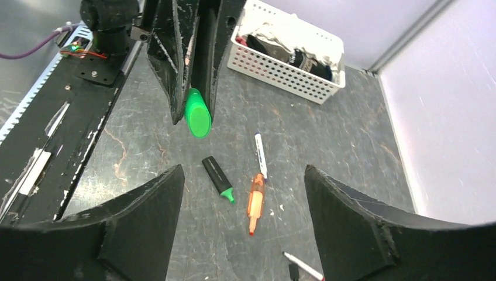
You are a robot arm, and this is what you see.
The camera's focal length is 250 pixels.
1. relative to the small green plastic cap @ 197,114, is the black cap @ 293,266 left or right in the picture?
Right
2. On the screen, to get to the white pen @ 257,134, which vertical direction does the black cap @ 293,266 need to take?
Up
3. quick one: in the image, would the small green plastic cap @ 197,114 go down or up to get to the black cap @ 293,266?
Down
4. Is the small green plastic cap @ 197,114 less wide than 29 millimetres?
Yes
